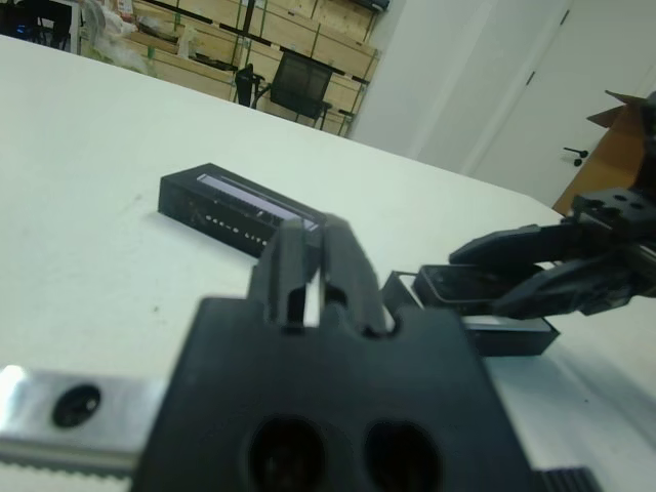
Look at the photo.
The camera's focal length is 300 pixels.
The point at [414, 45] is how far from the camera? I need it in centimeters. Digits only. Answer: 242.2
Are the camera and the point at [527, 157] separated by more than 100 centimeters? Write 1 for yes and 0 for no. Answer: 1
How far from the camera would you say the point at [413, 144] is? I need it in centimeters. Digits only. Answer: 282.8
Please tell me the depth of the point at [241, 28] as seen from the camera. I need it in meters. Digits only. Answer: 2.513
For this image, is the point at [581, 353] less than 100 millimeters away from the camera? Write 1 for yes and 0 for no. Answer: 0
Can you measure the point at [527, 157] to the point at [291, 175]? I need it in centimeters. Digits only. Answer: 293.0
